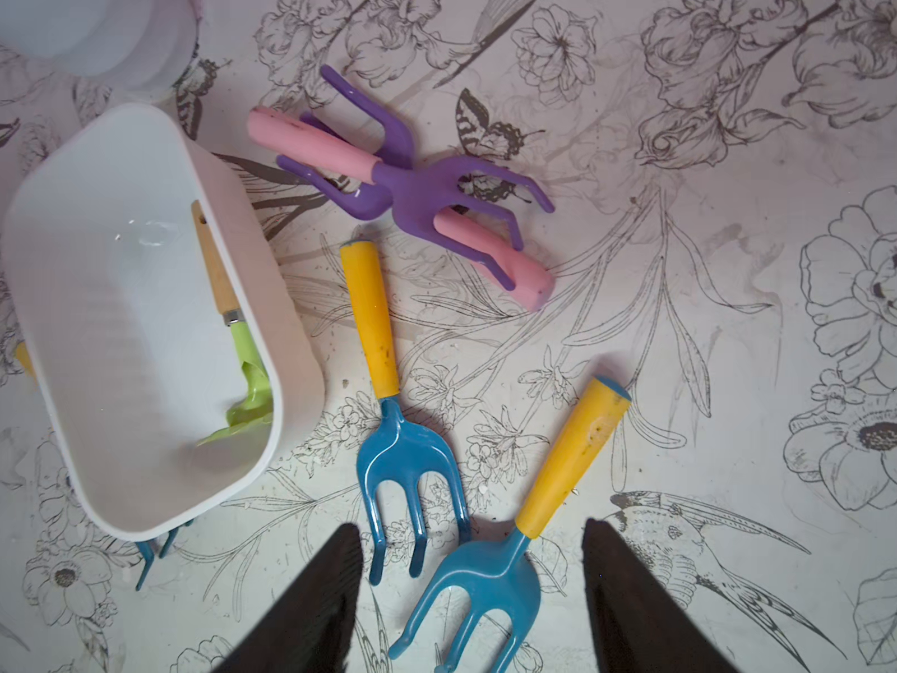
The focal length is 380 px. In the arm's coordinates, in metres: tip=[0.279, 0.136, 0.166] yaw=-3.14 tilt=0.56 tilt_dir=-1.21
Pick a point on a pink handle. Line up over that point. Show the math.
Pink handle: pixel (282, 134)
Going straight down, the gripper lands at: (526, 426)
Error right in the picture ≈ -0.160 m
Error up in the picture ≈ 0.180 m
Picture right, in the arm's axes = (cos(yaw), sin(yaw)) = (cos(-3.14), sin(-3.14)) = (-1.000, -0.002)
Picture up, in the arm's axes = (-sin(yaw), cos(yaw)) = (0.002, -1.000)
Move = error right · picture right + error up · picture up = -0.160 · (-1.000, -0.002) + 0.180 · (0.002, -1.000) = (0.160, -0.180) m
Goal = tip + move = (0.279, 0.136) + (0.160, -0.180) = (0.439, -0.044) m
Length of the move = √(0.160² + (-0.180)²) = 0.241 m
Lined up before the move (within 0.02 m)? 0.241 ≥ 0.02, so no
